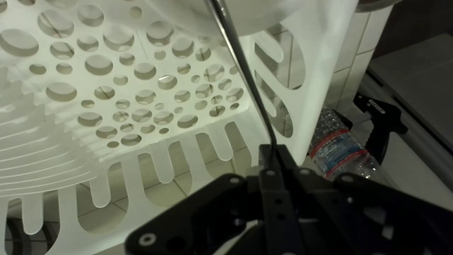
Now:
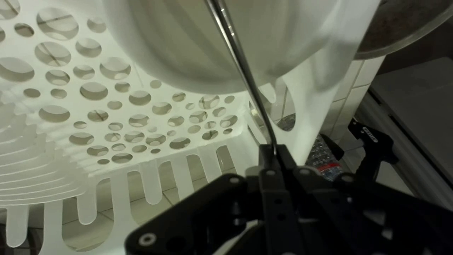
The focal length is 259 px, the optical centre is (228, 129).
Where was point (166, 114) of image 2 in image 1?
[173, 89]
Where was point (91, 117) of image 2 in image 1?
[98, 95]
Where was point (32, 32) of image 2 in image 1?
[33, 2]
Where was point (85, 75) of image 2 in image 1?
[89, 48]
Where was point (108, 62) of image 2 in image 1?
[111, 34]
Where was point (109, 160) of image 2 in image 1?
[118, 143]
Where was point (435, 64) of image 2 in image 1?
[435, 42]
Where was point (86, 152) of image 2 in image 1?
[96, 135]
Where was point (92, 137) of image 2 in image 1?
[100, 118]
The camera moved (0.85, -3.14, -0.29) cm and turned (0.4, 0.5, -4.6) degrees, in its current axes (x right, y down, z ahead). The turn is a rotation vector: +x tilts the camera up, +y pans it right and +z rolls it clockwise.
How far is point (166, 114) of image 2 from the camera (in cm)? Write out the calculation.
Match in image 1: (173, 89)
Lens distortion: small
With the camera's turn undone = (173, 89) rotated by (-0.4, -0.5, 4.6) degrees = (174, 86)
Disparity in y = 86 - 114 = -28 px
Pixels from centre = 86 - 129 = -43 px
Depth = (focal length × move down - pixels from centre × move ahead) / disparity = (259 × (-3.14) - (-43) × (-0.29)) / (-28) = (-813.26 - 12.47) / (-28) = -825.73 / (-28) = 29.5 cm
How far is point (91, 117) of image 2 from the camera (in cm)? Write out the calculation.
Match in image 1: (98, 95)
Lens distortion: small
With the camera's turn undone = (98, 95) rotated by (-0.4, -0.5, 4.6) degrees = (98, 86)
Disparity in y = 86 - 117 = -31 px
Pixels from centre = 86 - 129 = -43 px
Depth = (focal length × move down - pixels from centre × move ahead) / disparity = (259 × (-3.14) - (-43) × (-0.29)) / (-31) = (-813.26 - 12.47) / (-31) = -825.73 / (-31) = 26.6 cm
